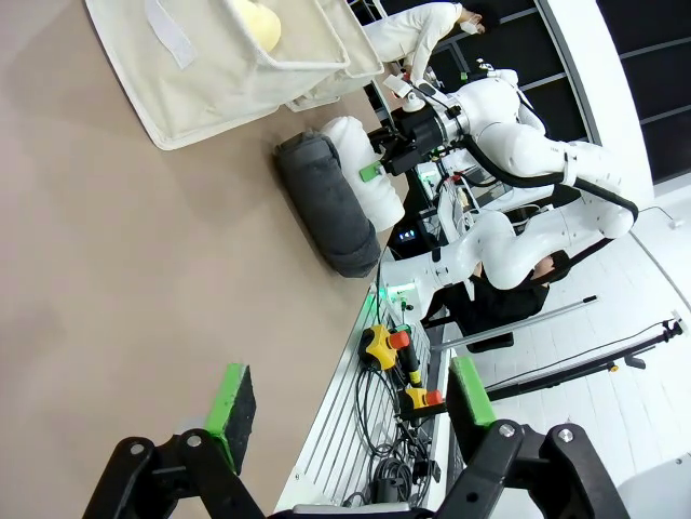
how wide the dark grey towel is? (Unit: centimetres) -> A grasp on the dark grey towel requires a jaw opening of about 7.6 centimeters.
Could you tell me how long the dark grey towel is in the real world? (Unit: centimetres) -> The overall length of the dark grey towel works out to 21.1 centimeters.
